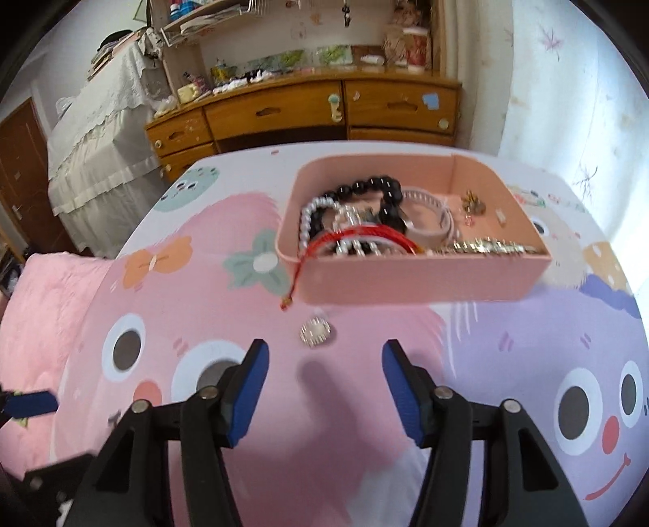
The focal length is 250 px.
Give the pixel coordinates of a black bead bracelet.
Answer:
[373, 187]

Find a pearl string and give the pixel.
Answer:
(306, 221)

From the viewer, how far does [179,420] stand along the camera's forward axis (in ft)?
0.208

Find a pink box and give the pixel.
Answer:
(406, 280)

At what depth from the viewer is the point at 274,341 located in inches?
6.08

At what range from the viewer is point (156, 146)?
0.762m

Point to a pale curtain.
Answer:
(568, 81)

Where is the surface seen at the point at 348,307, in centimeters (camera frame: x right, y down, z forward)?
(1.5, 1.9, 16.3)

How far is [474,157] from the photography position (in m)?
0.282

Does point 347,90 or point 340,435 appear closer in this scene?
point 340,435

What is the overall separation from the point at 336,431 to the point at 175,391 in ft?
0.369

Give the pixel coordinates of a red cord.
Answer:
(351, 231)

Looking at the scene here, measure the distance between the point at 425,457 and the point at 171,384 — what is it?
16.9 cm

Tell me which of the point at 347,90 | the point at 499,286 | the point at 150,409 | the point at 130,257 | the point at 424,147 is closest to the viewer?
the point at 150,409

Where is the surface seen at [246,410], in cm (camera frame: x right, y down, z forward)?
(-2.9, 4.7, 7.8)

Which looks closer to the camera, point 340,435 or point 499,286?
point 340,435

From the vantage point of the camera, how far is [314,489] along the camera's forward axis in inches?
3.79

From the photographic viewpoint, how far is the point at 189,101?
0.712 m

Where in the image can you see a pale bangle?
[430, 215]

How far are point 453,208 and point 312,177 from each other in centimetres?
13.6

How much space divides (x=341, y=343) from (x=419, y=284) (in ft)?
0.194

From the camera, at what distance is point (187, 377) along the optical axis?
0.469 ft

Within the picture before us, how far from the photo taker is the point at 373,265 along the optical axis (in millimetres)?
130
